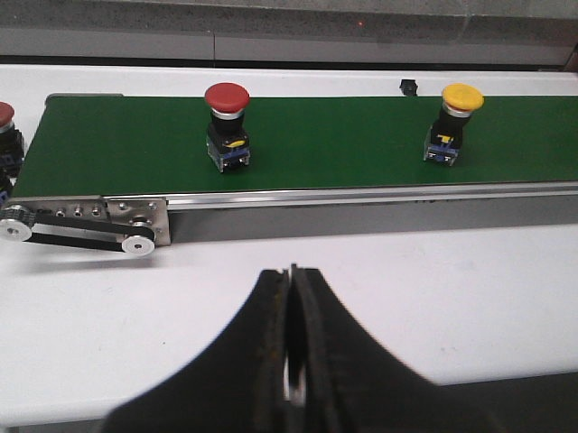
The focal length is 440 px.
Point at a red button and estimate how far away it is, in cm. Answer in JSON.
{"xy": [226, 96], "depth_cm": 38.1}
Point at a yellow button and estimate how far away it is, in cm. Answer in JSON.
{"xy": [462, 96], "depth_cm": 40.5}
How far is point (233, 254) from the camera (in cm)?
43.8
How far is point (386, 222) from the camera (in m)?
0.48
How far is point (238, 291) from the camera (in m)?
0.41
